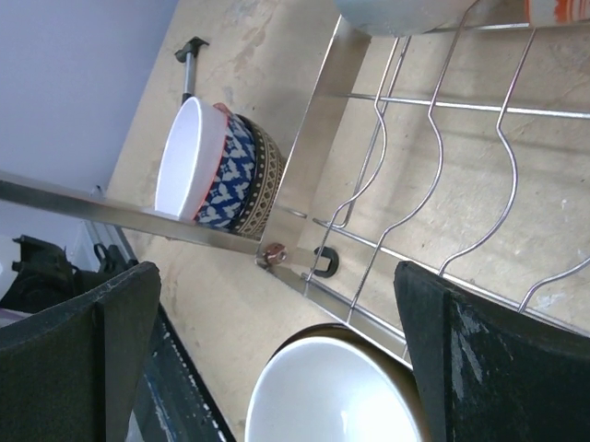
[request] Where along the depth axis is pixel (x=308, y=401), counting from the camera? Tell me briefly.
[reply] Depth: 23.4 centimetres.
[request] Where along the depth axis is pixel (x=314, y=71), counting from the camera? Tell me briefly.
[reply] Depth: 36.3 centimetres.
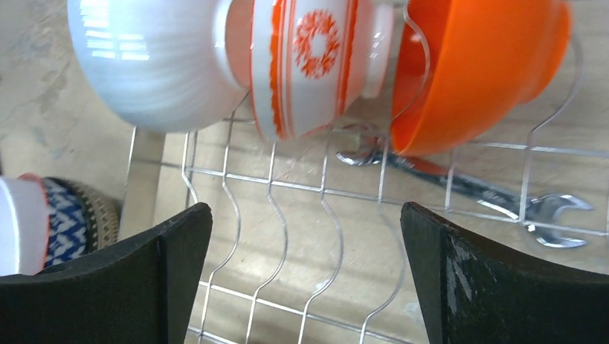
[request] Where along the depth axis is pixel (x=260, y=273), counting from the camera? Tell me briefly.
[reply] Depth: 27.5 centimetres.
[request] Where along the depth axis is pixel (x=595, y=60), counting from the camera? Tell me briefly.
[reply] Depth: 20.3 centimetres.
